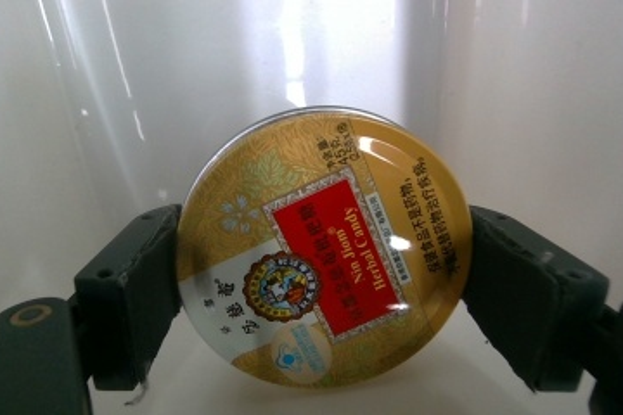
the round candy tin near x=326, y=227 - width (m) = 0.059
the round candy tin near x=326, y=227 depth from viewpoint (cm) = 7.2
